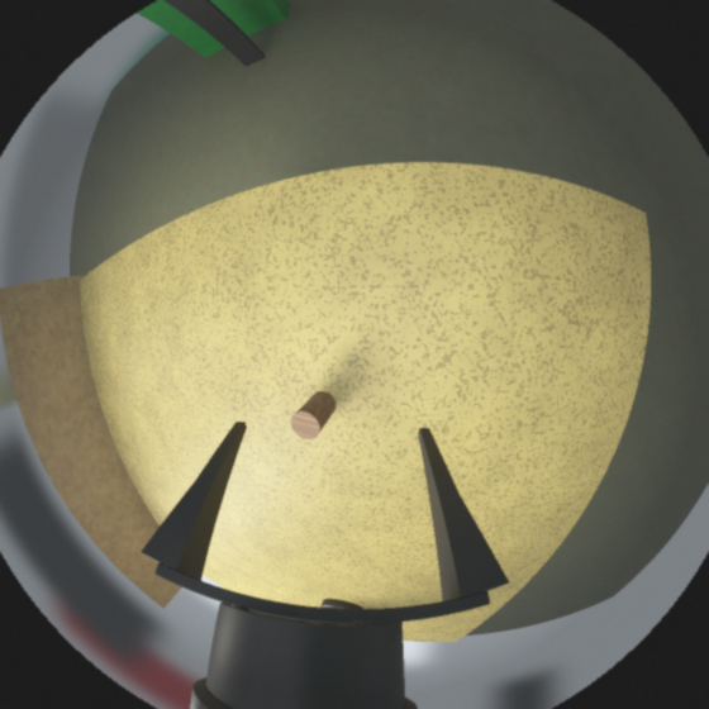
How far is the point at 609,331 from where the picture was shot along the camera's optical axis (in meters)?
0.134

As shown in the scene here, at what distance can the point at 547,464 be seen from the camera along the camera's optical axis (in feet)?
0.570

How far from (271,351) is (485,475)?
224 millimetres

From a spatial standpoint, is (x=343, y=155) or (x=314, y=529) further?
(x=343, y=155)

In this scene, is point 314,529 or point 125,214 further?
point 125,214

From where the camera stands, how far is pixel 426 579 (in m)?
0.252

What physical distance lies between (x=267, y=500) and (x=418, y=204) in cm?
34.9

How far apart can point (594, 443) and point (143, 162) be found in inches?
108.82

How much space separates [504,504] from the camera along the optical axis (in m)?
0.194

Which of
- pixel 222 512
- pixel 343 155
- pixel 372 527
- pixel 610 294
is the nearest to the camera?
pixel 610 294

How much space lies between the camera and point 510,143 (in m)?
0.675

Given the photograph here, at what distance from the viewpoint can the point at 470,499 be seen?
0.660 feet

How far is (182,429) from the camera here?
0.278 meters

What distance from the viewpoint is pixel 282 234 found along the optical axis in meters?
0.182

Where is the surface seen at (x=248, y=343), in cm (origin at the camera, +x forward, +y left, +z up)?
(21.4, 9.5, 1.0)

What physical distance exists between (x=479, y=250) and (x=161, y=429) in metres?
0.454

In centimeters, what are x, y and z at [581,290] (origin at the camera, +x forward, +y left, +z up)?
(13.5, -17.7, 5.0)
